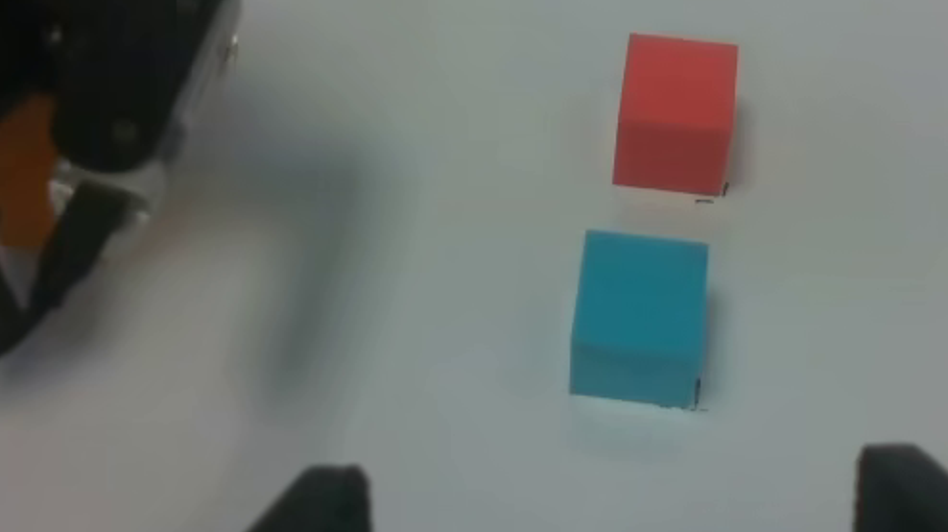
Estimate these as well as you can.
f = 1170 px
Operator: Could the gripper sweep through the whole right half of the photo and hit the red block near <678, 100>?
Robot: yes
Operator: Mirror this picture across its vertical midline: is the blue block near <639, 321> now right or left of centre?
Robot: left
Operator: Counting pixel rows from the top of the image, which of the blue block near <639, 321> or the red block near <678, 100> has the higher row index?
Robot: the blue block
